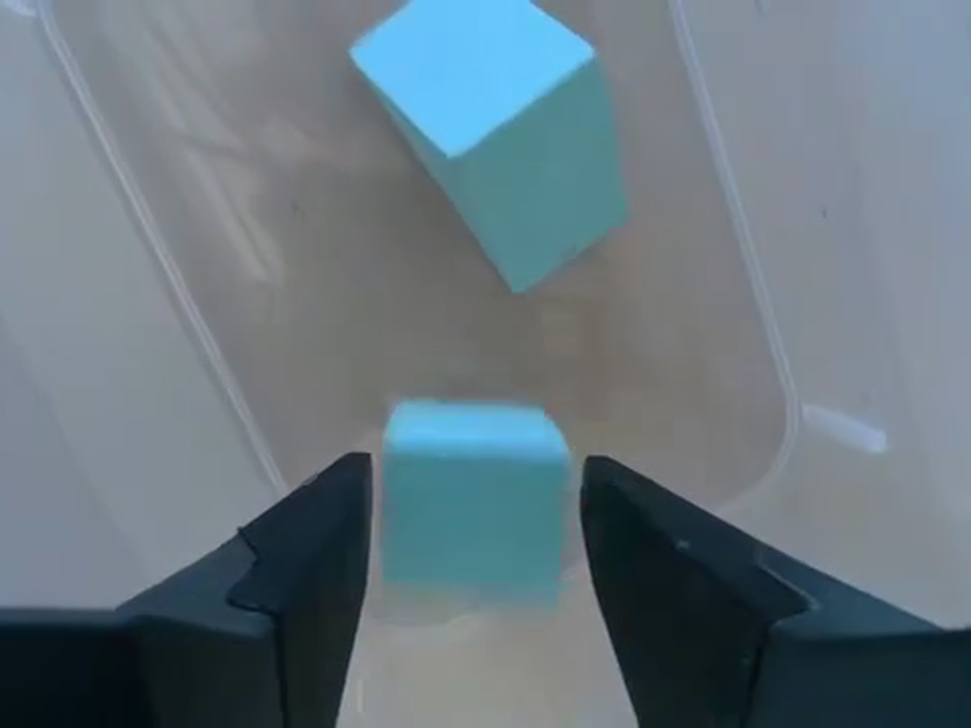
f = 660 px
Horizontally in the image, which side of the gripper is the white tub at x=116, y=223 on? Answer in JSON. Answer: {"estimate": "left"}
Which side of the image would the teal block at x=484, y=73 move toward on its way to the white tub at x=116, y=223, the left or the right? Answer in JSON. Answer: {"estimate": "left"}
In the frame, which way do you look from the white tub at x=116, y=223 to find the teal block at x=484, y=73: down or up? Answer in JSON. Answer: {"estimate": "up"}
